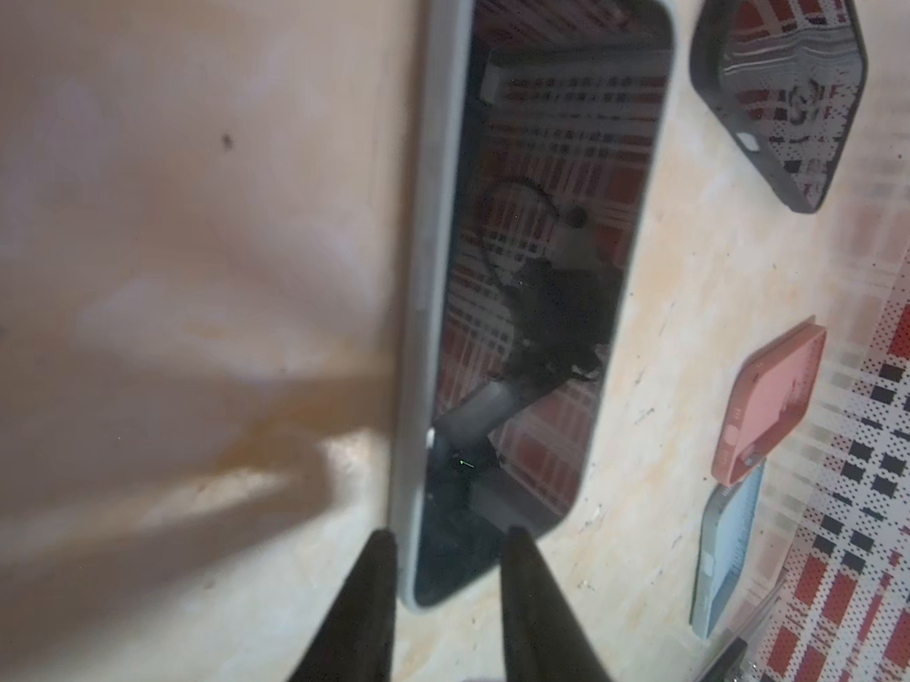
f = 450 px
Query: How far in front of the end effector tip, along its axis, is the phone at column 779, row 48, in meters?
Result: 0.120
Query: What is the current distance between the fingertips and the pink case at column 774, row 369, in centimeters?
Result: 26.6
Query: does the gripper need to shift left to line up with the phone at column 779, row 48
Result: no
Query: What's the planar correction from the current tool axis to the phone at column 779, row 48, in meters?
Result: 0.121 right, then 0.091 up
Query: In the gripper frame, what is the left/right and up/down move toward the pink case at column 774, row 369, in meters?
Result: 0.200 right, then 0.069 down
